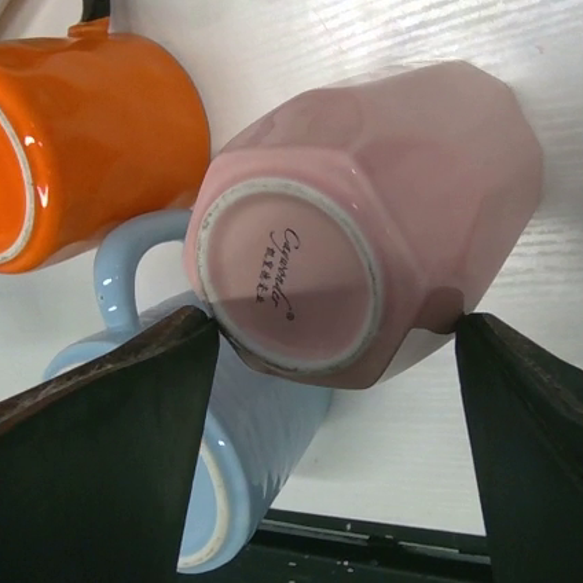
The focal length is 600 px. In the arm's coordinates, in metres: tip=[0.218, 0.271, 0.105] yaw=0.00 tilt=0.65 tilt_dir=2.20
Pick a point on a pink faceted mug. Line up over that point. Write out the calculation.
Pink faceted mug: pixel (359, 217)
Spot straight below the gripper: (336, 322)
Gap right in the image ≈ 0.016 m
Gap up in the image ≈ 0.036 m
Image right, in the arm's axes = (cos(yaw), sin(yaw)) = (cos(0.00), sin(0.00)) = (1.000, 0.000)
Image up, in the arm's axes = (-sin(yaw), cos(yaw)) = (0.000, 1.000)
Move = gap right × image right + gap up × image up = 0.016 × (1.000, 0.000) + 0.036 × (0.000, 1.000) = (0.016, 0.036) m
Goal = tip + move = (0.218, 0.271) + (0.016, 0.036) = (0.234, 0.307) m
Length of the move = √(0.016² + 0.036²) = 0.039 m
Lined up before moving (within 0.02 m)? 0.039 ≥ 0.02, so no
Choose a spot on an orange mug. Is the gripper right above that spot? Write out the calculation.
Orange mug: pixel (43, 145)
Spot straight below the gripper: (336, 322)
Gap right in the image ≈ -0.113 m
Gap up in the image ≈ 0.033 m
Image right, in the arm's axes = (cos(yaw), sin(yaw)) = (cos(0.00), sin(0.00)) = (1.000, 0.000)
Image up, in the arm's axes = (-sin(yaw), cos(yaw)) = (0.000, 1.000)
Move = gap right × image right + gap up × image up = -0.113 × (1.000, 0.000) + 0.033 × (0.000, 1.000) = (-0.113, 0.033) m
Goal = tip + move = (0.218, 0.271) + (-0.113, 0.033) = (0.105, 0.304) m
Length of the move = √((-0.113)² + 0.033²) = 0.118 m
Lined up (within 0.02 m)? 0.118 ≥ 0.02, so no
